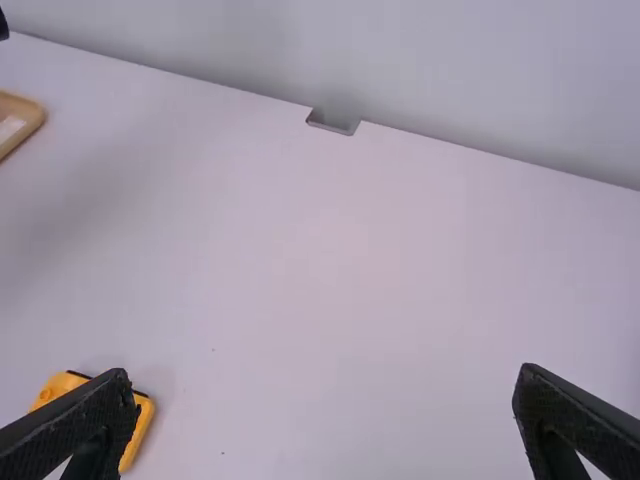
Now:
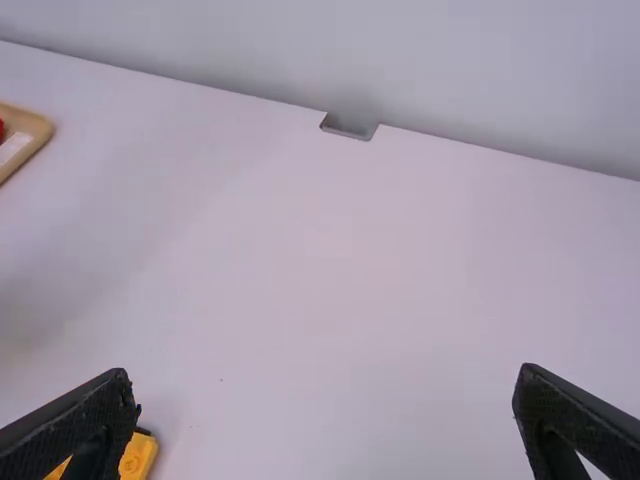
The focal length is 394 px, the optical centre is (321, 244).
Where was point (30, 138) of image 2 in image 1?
[22, 123]
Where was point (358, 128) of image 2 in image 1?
[342, 123]
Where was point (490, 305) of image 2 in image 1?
[457, 283]
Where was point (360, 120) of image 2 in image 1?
[343, 115]
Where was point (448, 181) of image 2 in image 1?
[423, 173]
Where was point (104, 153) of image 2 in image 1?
[97, 140]
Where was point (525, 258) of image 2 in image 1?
[489, 243]
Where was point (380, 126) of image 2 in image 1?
[362, 122]
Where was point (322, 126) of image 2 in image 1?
[308, 121]
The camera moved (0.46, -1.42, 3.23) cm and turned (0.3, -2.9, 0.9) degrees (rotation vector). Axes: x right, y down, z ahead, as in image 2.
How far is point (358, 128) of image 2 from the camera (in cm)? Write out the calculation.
In image 1: (342, 123)
Lens distortion: small
With the camera's turn undone = (342, 123) rotated by (-0.3, 2.9, -0.9) degrees = (360, 124)
Parallax in y = 124 - 128 = -4 px, too small to triangulate
Estimated depth ~ 49.5 cm
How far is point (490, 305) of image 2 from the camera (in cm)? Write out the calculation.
In image 1: (457, 283)
Lens distortion: small
With the camera's turn undone = (457, 283) rotated by (-0.3, 2.9, -0.9) degrees = (480, 284)
Parallax in y = 284 - 305 = -21 px
Pixels from centre = 284 - 244 = 40 px
Depth = (focal length * move down - pixels from centre * move ahead) / parallax = (394 * (-1.42) - 40 * 3.23) / (-21) = (-559.48 - 129.2) / (-21) = -688.68 / (-21) = 32.8 cm
